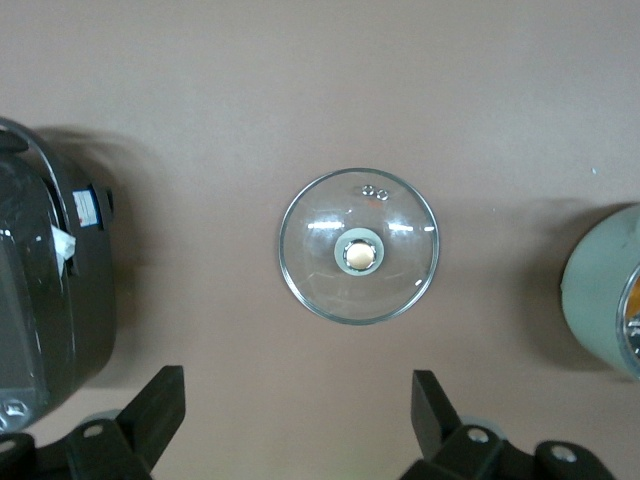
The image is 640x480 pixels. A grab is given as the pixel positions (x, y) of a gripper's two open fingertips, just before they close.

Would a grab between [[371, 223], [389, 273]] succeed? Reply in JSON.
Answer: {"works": false, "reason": "slips"}

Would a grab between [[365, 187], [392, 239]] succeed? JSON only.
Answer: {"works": false, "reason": "misses"}

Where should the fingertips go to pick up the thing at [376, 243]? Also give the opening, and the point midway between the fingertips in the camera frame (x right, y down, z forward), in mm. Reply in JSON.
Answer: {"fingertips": [[355, 226], [366, 279]], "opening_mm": 80, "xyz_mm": [54, 13, 558]}

